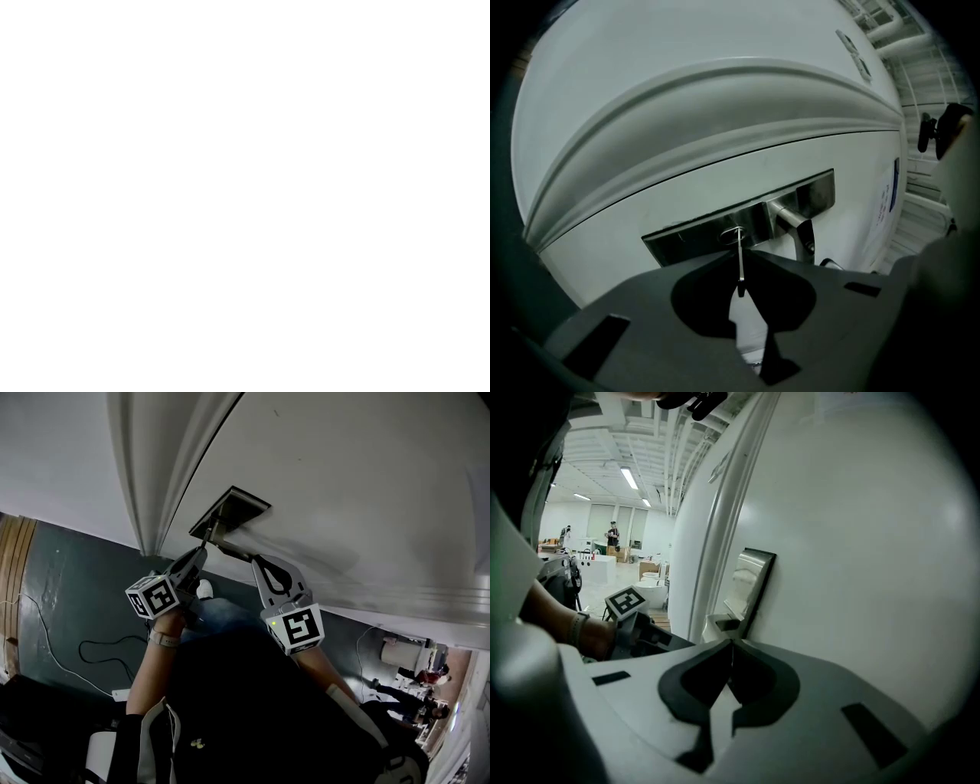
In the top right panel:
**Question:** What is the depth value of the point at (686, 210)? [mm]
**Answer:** The point at (686, 210) sits about 138 mm away.

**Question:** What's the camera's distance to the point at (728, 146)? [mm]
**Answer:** Depth: 132 mm.

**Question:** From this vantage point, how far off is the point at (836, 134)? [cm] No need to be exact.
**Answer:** Maybe 17 cm.

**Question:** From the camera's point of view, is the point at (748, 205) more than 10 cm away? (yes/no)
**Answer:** yes

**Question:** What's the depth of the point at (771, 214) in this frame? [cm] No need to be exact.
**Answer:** 15 cm, roughly.

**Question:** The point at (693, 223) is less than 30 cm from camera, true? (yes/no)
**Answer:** yes

